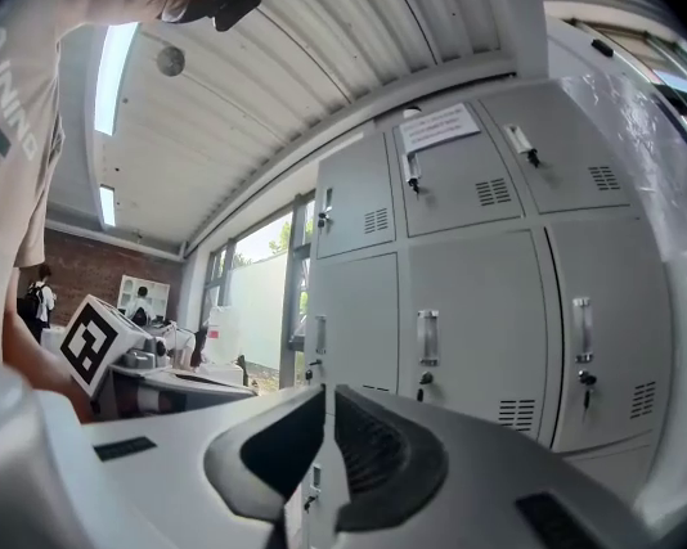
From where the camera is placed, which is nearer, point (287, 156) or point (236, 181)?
point (287, 156)

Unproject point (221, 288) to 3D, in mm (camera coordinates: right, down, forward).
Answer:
(-1938, 206, 2762)

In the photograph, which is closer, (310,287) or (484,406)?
(484,406)

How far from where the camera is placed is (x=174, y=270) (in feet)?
11.361

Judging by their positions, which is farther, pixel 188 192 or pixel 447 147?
pixel 188 192

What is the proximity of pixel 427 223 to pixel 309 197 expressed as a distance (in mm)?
1889

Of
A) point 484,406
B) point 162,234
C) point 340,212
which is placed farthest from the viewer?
point 162,234

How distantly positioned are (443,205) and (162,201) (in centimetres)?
371.5

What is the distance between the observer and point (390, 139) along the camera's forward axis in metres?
0.571

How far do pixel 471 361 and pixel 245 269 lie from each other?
2.786 meters

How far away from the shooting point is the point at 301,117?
152.5cm

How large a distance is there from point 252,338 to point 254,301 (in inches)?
17.81

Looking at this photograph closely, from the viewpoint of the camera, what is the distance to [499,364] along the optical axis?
27.7 centimetres

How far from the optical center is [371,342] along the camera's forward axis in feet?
1.433

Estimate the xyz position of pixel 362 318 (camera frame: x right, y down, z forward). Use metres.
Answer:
(0.046, 0.107, 0.468)

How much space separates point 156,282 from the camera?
310.0 cm

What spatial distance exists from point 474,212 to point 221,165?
2590 mm

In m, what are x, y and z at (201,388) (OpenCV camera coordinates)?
(-0.122, 0.097, 0.126)

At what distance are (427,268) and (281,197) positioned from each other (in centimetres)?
218.7

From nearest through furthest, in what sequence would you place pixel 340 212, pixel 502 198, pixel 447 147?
pixel 502 198, pixel 447 147, pixel 340 212

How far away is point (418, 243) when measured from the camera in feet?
1.422

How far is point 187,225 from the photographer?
120.30 inches

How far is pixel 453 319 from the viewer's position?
0.345 m
